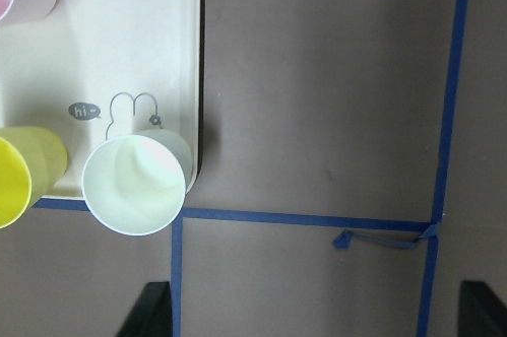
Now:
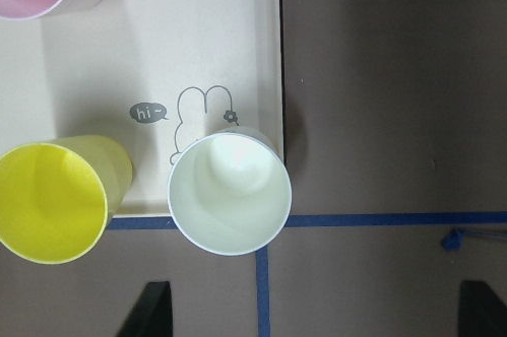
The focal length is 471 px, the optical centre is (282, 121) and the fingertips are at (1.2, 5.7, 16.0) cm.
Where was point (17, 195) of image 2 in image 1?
out of view
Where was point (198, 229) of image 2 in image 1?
[110, 213]
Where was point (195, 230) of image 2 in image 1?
[107, 214]
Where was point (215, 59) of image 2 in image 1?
[144, 71]
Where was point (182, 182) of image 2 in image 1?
[99, 173]
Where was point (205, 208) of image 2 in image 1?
[123, 196]
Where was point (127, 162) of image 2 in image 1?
[62, 152]
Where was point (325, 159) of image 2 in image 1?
[236, 163]
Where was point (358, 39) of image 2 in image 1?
[268, 64]
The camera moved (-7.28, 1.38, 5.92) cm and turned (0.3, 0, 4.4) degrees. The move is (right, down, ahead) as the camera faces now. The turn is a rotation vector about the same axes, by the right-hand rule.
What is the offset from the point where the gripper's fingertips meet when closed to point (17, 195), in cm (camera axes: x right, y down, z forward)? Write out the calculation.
In image 1: out of view, so can't triangulate
Depth by eye ≈ 30.6 cm
Right of the camera = (x - centre x) * depth / focal length = (17 - 282) * 30.6 / 471 = -17.2 cm
Down from the camera = (y - centre y) * depth / focal length = (195 - 121) * 30.6 / 471 = 4.8 cm
From the fingertips = (right, down, depth) - fingertips = (-17.2, 4.8, 30.6) - (1.2, 5.7, 16.0) = (-18.4, -0.9, 14.6) cm
Is that point where the fingertips would close? no
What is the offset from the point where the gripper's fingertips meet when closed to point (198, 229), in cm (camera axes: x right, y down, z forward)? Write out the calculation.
In image 1: (110, 213)
Lens distortion: small
Without the rotation = (110, 213) rotated by (-0.3, 0, -4.4) degrees = (117, 229)
Shift in x = 117 - 198 = -81 px
Pixels from centre = 117 - 282 = -165 px
Depth = (focal length * move right - pixels from centre * move ahead) / shift = (471 * (-7.28) - (-165) * 5.92) / (-81) = (-3428.88 - (-976.8)) / (-81) = -2452.08 / (-81) = 30.3 cm
Right of the camera = (x - centre x) * depth / focal length = (198 - 282) * 30.3 / 471 = -5.4 cm
Down from the camera = (y - centre y) * depth / focal length = (229 - 121) * 30.3 / 471 = 6.9 cm
From the fingertips = (right, down, depth) - fingertips = (-5.4, 6.9, 30.3) - (1.2, 5.7, 16.0) = (-6.6, 1.2, 14.3) cm
Is that point where the fingertips would close? no
